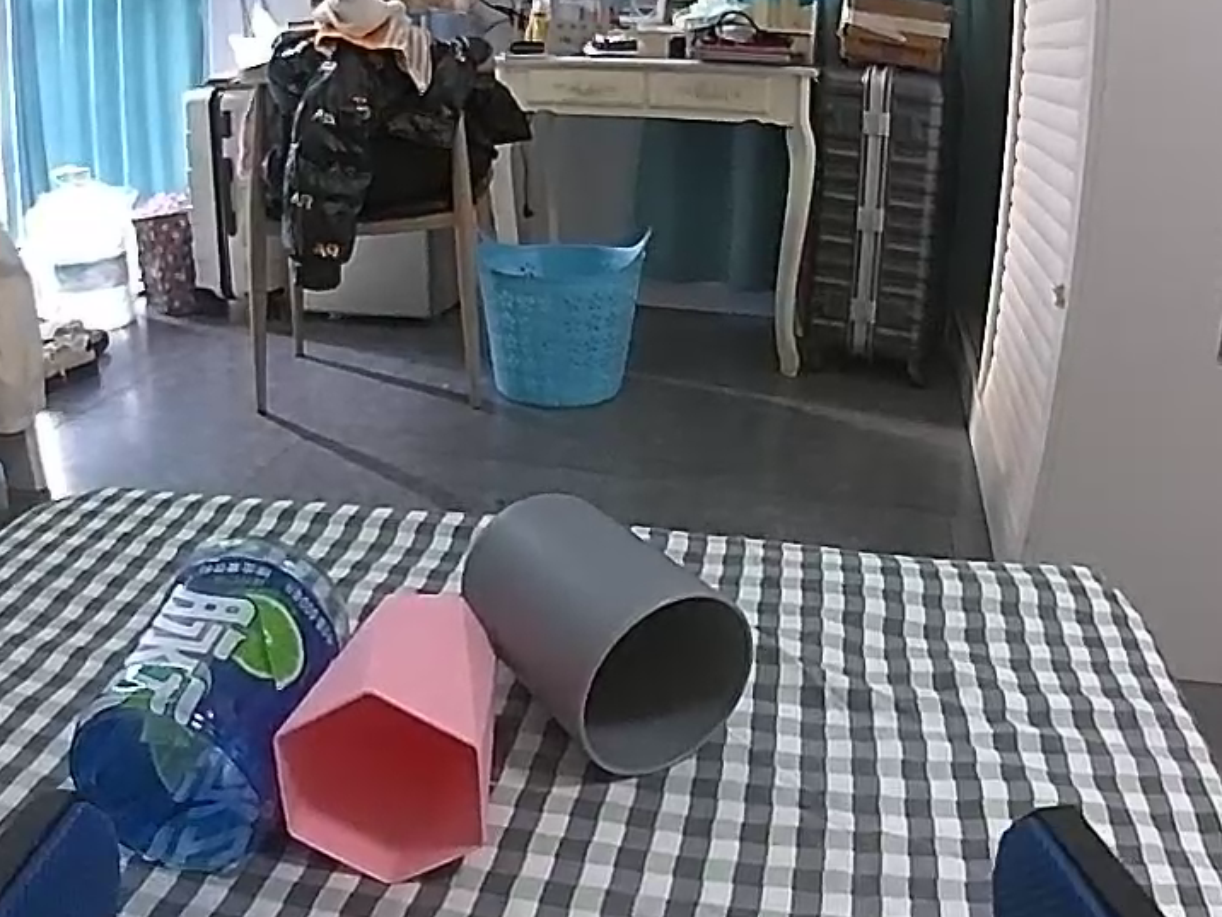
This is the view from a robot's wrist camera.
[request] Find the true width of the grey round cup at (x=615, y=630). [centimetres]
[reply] around 6.7 centimetres
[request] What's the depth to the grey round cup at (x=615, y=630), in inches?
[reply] around 13.2 inches
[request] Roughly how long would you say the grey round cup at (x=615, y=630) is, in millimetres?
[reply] around 116 millimetres
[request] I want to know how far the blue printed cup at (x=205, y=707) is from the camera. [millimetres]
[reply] around 294 millimetres
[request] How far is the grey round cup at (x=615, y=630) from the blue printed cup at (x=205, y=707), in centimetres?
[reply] around 13.0 centimetres
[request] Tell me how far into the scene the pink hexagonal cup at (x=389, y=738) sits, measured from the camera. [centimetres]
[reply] around 29.9 centimetres
